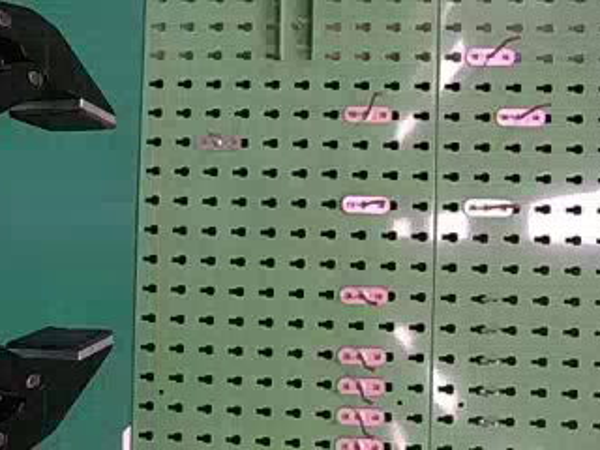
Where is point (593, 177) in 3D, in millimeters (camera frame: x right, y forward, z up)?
(467, 654, 76)

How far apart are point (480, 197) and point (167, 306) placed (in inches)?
21.30

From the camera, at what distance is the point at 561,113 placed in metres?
0.66

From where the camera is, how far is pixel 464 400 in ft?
2.15

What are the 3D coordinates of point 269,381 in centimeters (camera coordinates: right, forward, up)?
(-5.3, 68.8, -26.8)

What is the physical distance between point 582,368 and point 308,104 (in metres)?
0.61

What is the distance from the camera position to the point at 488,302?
657 mm

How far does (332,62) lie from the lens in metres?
0.66

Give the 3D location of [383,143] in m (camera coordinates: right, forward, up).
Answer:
(0.135, 0.661, 0.132)

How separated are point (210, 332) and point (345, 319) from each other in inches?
8.78

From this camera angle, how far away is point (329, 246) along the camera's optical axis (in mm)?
661

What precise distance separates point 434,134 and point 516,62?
7.12 inches

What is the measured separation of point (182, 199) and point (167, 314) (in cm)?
19.4

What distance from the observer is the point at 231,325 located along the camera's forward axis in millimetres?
661

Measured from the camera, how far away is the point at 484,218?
65.7 centimetres

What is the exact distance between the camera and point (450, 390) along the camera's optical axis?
2.219 feet

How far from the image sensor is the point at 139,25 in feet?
2.17

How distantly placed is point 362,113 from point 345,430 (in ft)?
1.70
